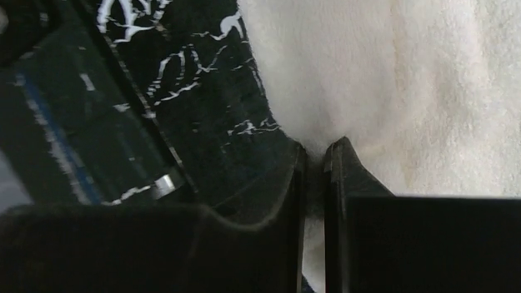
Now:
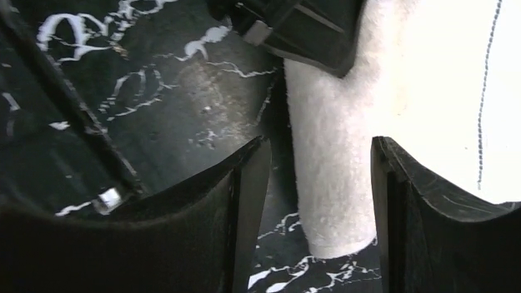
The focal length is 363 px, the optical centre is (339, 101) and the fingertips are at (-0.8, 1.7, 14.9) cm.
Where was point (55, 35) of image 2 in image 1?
[110, 16]
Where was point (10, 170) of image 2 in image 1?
[92, 148]
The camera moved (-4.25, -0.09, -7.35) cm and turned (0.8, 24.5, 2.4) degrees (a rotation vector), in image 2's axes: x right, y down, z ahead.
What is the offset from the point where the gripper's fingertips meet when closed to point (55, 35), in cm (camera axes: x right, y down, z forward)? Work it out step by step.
Match in image 1: (110, 16)
Lens distortion: small
Corrected for the turn = (110, 16) rotated by (-0.8, -24.5, -2.4) degrees = (-219, -4)
Shift in x = -219 − 55 = -274 px
Pixels from centre = -219 − 339 = -558 px
Depth = (focal length × move right − pixels from centre × move ahead) / shift = (363 × (-4.25) − (-558) × (-7.35)) / (-274) = (-1542.75 − 4101.3) / (-274) = -5644.05 / (-274) = 20.6 cm
Right of the camera ≈ -16.4 cm
Down from the camera ≈ -3.8 cm
From the fingertips = (right, down, depth) − fingertips = (-16.4, -3.8, 20.6) − (-0.8, 1.7, 14.9) = (-15.6, -5.5, 5.7) cm
If I closed now, would that point be between the fingertips? no
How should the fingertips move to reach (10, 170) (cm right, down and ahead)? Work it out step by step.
Match in image 1: (92, 148)
Lens distortion: small
Corrected for the turn = (92, 148) rotated by (-0.8, -24.5, -2.4) degrees = (-256, 204)
Shift in x = -256 − 10 = -266 px
Pixels from centre = -256 − 339 = -595 px
Depth = (focal length × move right − pixels from centre × move ahead) / shift = (363 × (-4.25) − (-595) × (-7.35)) / (-266) = (-1542.75 − 4373.25) / (-266) = -5916 / (-266) = 22.2 cm
Right of the camera ≈ -20.4 cm
Down from the camera ≈ 4.2 cm
From the fingertips = (right, down, depth) − fingertips = (-20.4, 4.2, 22.2) − (-0.8, 1.7, 14.9) = (-19.6, 2.5, 7.3) cm
If I closed now, would that point be between the fingertips? no
